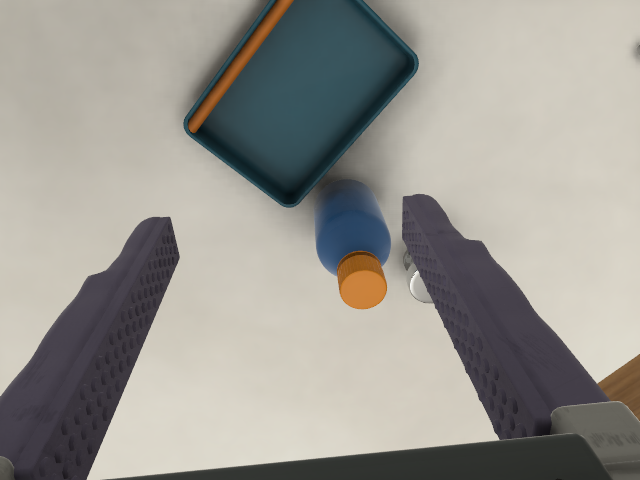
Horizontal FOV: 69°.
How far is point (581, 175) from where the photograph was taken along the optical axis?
375 millimetres

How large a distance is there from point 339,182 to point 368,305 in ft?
0.387

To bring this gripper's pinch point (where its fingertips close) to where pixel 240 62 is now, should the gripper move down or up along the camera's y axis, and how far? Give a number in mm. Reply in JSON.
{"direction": "up", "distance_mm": 111}

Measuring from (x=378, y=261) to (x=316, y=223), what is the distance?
6.6 centimetres

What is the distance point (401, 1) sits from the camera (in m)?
0.313

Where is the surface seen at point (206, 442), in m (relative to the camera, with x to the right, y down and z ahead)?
(-0.121, 0.215, 0.497)

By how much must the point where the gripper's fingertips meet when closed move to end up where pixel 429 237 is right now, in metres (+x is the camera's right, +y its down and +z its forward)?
(0.043, 0.004, -0.033)

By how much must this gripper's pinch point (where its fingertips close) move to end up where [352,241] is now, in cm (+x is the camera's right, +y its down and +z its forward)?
(3.1, 0.6, 12.7)

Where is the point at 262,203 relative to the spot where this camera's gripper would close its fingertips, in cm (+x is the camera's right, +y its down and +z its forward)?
(-3.5, -2.5, 20.7)

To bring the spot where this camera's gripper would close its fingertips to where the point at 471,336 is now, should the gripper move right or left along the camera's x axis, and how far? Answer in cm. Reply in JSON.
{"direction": "right", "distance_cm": 4.4}

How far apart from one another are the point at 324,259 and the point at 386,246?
42mm

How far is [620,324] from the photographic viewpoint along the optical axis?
0.446 metres

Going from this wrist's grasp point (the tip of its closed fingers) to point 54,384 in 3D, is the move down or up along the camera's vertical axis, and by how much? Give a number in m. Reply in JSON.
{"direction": "down", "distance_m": 0.033}

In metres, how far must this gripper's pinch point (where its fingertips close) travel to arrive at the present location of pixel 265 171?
0.200

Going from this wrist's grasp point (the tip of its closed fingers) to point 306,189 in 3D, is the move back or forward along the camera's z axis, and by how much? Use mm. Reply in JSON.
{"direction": "forward", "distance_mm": 178}

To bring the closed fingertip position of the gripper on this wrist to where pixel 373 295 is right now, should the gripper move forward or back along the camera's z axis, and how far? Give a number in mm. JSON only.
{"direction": "forward", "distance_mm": 106}

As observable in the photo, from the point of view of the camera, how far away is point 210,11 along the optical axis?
31.1 centimetres

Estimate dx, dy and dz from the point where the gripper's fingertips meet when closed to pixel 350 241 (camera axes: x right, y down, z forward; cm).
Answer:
(3.0, 0.6, 12.7)

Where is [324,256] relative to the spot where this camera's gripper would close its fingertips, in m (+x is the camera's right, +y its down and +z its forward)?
(0.014, 0.016, 0.142)

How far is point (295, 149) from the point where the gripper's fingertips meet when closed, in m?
0.196
